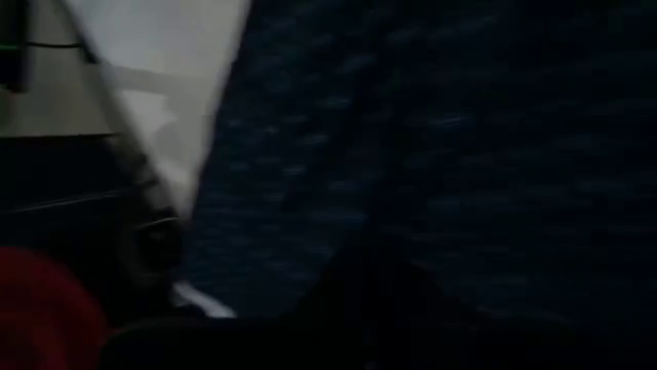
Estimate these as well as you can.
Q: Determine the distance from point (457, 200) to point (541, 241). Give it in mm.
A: 35
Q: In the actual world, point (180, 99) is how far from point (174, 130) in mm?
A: 30
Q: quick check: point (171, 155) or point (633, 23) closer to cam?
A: point (633, 23)
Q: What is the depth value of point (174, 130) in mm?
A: 289
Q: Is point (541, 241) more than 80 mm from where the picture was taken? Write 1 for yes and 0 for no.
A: 1
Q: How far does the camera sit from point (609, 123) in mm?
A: 115
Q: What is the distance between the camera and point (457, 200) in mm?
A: 144
